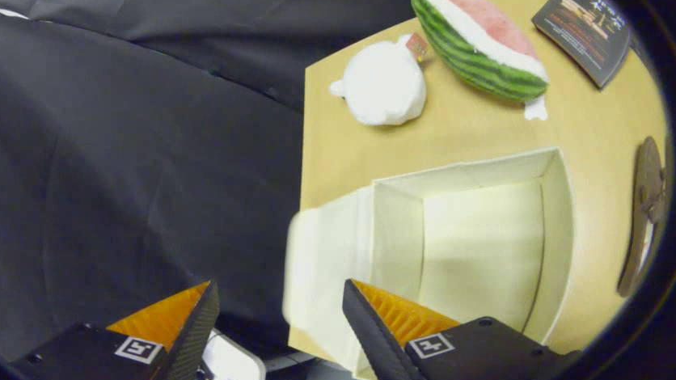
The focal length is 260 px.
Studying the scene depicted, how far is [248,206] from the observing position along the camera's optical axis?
0.876m

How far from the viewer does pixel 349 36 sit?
0.598m

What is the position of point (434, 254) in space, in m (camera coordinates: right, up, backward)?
(0.142, -0.106, -0.348)

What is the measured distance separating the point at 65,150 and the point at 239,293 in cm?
86.9

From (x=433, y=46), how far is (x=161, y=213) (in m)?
0.886

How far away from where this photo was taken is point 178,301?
0.099 metres

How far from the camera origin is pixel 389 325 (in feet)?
0.323

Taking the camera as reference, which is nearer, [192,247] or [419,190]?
[419,190]

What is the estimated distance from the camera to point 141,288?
66.1 cm

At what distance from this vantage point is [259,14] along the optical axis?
0.503m

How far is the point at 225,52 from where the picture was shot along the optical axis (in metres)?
0.626

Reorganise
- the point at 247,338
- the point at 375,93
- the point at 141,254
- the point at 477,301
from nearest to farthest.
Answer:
the point at 477,301 → the point at 375,93 → the point at 141,254 → the point at 247,338

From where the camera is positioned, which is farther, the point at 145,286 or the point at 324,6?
the point at 145,286

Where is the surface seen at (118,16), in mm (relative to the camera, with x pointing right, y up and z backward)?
(-588, 565, -358)

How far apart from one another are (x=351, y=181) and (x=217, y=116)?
539mm

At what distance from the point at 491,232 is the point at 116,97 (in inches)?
37.57

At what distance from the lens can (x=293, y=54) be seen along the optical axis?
2.187 feet

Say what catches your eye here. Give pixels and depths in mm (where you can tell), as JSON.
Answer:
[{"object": "dark booklet", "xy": [586, 28]}, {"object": "white plush", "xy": [382, 84], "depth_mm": 362}, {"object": "white storage box", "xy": [558, 230]}, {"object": "watermelon-slice plush", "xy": [477, 40], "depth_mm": 249}, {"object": "tan table", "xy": [344, 149], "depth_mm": 530}]
